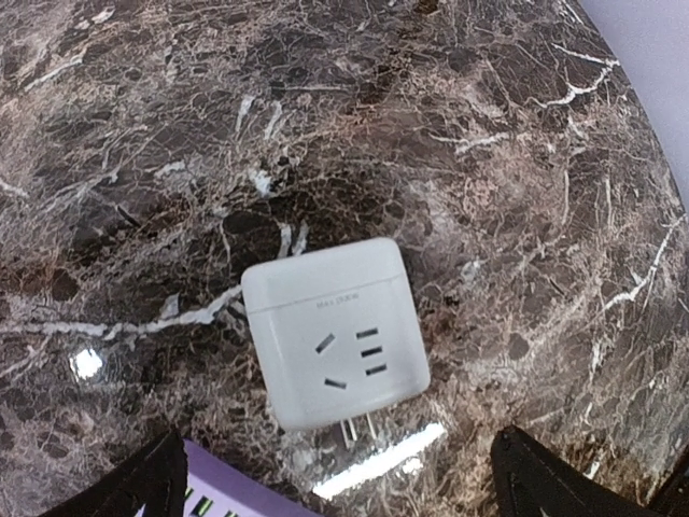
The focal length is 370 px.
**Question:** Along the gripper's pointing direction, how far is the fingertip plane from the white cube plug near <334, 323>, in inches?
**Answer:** 1.4

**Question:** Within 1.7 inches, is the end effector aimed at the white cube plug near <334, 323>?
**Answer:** yes

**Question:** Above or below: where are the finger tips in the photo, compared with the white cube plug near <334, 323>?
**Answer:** below

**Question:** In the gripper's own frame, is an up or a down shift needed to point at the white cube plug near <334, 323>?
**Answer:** up

